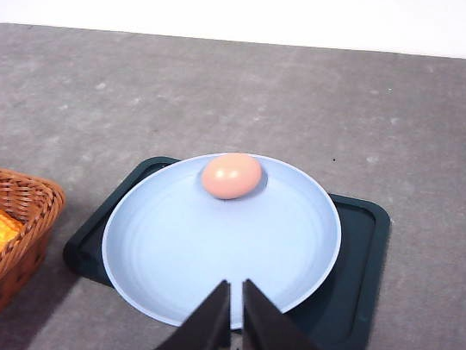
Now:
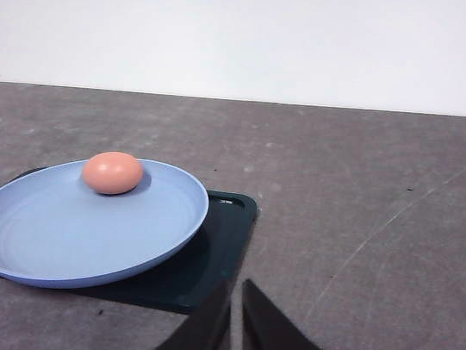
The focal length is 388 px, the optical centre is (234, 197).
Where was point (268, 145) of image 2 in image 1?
[393, 121]
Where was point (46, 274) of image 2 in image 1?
[181, 301]
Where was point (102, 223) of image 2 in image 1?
[225, 236]
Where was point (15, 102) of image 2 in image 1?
[115, 59]
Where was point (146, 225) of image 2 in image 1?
[270, 241]
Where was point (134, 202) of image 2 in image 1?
[254, 208]
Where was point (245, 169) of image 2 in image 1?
[369, 159]
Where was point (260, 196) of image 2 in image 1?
[390, 200]
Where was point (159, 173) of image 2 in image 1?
[278, 173]
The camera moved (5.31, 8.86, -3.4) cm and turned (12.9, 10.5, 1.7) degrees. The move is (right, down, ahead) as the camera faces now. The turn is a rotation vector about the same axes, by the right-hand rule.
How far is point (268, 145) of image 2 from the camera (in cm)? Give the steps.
Match in image 1: (393, 121)
Lens distortion: small
Without the rotation = (393, 121) rotated by (-12.9, -10.5, -1.7) degrees = (312, 208)
Shift in y = 208 - 145 = 63 px
Pixels from centre = 208 - 197 = 11 px
Depth = (focal length * move down - pixels from centre * move ahead) / shift = (388 * 8.86 - 11 * (-3.4)) / 63 = (3437.68 - (-37.4)) / 63 = 3475.08 / 63 = 55.2 cm
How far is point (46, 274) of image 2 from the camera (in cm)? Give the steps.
Match in image 1: (181, 301)
Lens distortion: small
Without the rotation = (181, 301) rotated by (-12.9, -10.5, -1.7) degrees = (102, 413)
Shift in y = 413 - 274 = 139 px
Pixels from centre = 413 - 197 = 216 px
Depth = (focal length * move down - pixels from centre * move ahead) / shift = (388 * 8.86 - 216 * (-3.4)) / 139 = (3437.68 - (-734.4)) / 139 = 4172.08 / 139 = 30.0 cm
